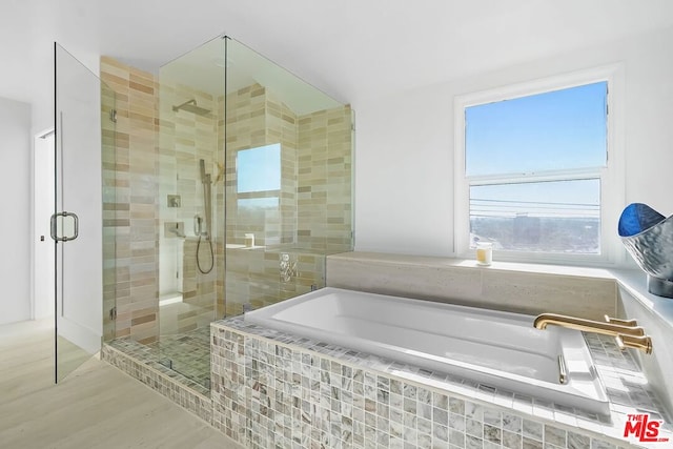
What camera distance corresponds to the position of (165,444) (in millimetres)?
1593

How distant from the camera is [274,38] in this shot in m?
2.11

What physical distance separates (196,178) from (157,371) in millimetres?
1296

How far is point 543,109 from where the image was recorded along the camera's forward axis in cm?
221

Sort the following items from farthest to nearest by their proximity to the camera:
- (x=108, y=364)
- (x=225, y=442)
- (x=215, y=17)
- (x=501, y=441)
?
(x=108, y=364) > (x=215, y=17) > (x=225, y=442) > (x=501, y=441)

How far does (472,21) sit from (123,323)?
10.6 ft

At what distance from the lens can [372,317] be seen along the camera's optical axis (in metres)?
2.15

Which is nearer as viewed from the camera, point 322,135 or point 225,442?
point 225,442

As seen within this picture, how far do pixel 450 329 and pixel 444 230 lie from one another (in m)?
0.83

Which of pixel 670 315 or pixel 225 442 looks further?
pixel 225 442

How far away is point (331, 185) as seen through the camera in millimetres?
2824

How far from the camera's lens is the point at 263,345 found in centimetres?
148

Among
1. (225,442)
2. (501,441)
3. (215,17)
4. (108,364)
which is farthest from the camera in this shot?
(108,364)

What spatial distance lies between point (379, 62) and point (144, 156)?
1986 millimetres

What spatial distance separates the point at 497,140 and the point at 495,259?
877 mm

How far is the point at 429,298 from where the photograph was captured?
7.14 feet

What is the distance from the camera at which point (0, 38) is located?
2330mm

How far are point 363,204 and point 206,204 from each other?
1301 millimetres

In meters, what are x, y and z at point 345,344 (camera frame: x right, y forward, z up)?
(0.04, 1.39, -0.52)

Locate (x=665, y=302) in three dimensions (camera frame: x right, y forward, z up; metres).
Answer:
(1.19, 1.17, -0.28)

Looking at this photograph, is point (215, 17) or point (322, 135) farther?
point (322, 135)

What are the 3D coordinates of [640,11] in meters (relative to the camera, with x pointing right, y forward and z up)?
(1.63, 1.72, 1.14)

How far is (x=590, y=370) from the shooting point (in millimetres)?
1161
